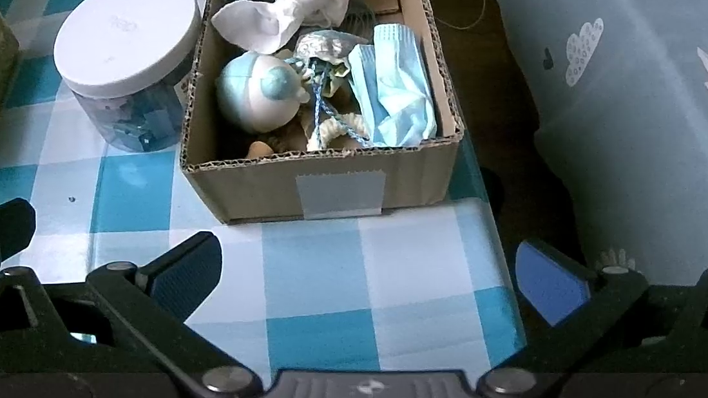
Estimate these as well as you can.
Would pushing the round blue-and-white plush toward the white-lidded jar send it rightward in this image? No
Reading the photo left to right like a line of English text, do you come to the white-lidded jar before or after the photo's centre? Before
